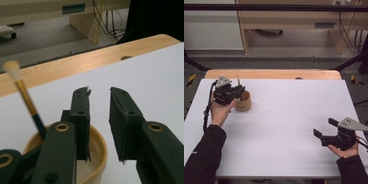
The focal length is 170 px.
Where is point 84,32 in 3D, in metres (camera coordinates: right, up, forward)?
(-0.081, 0.642, 1.786)

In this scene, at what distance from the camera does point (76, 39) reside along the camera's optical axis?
174.4cm

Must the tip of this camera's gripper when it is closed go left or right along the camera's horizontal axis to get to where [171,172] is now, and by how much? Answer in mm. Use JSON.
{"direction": "right", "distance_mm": 20}

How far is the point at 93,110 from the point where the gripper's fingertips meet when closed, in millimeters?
179

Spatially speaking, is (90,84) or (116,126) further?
(90,84)

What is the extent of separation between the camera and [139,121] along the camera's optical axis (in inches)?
3.09

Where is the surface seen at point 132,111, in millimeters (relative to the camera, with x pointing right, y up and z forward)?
(19, -9, 80)

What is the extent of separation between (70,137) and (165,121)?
10.38 inches

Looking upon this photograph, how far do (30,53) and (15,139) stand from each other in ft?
4.498

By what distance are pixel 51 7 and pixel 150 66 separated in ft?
3.701

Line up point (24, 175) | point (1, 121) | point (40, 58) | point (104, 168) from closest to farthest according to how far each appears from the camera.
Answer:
point (24, 175), point (104, 168), point (1, 121), point (40, 58)

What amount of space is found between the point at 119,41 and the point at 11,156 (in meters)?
1.523

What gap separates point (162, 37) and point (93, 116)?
1.471 feet

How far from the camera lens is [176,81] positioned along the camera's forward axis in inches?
14.87

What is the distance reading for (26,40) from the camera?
63.40 inches

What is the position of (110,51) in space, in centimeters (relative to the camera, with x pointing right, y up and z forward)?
(5.3, 11.8, 48.2)

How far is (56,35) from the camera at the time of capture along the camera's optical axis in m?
1.756

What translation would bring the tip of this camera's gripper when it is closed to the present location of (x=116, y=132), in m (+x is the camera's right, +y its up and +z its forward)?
(0.010, -0.016, -0.021)

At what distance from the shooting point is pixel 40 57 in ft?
4.711

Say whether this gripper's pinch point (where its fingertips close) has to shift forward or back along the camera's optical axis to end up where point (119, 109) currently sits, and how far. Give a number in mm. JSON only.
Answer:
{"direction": "back", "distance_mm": 27}

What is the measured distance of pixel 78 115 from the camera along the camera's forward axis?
0.077 meters

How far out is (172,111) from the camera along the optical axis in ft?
1.014

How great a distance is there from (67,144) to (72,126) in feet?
0.035

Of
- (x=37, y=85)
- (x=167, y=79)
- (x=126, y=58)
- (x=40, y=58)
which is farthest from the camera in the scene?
(x=40, y=58)

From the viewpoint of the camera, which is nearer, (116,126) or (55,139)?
(55,139)

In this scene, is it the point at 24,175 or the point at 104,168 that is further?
the point at 104,168

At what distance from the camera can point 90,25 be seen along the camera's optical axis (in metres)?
1.650
